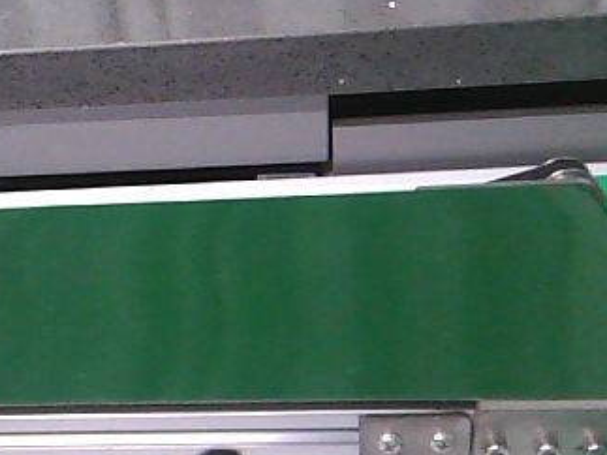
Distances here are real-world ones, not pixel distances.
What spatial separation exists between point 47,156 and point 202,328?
1.032 ft

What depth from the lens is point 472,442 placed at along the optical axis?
0.29 metres

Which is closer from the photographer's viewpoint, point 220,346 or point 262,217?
point 220,346

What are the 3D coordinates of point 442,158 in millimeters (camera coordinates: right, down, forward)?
(88, -44, 616)

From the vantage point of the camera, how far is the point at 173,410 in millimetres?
289

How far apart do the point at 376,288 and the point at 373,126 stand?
0.27 meters

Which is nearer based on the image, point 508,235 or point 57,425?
point 57,425

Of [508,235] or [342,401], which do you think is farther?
[508,235]

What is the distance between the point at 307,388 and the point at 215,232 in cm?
11.5

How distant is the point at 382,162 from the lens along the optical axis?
0.62 metres

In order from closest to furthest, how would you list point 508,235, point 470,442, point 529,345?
1. point 470,442
2. point 529,345
3. point 508,235

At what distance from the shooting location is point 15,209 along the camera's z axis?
415 mm

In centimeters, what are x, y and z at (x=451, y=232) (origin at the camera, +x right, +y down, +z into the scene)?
(5.9, 0.2, 38.6)

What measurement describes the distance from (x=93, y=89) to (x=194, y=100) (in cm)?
6.3

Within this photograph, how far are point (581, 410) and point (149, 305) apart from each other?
152mm

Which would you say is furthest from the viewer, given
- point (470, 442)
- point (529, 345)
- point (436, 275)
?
point (436, 275)

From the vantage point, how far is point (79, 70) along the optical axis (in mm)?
560

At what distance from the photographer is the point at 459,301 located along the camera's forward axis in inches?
13.33

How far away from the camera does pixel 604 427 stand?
285mm

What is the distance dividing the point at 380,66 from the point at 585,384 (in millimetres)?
309

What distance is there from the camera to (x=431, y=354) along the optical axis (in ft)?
1.02

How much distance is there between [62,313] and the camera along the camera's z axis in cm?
33.8

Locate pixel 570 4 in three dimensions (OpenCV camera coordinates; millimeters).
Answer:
(154, -130, 578)
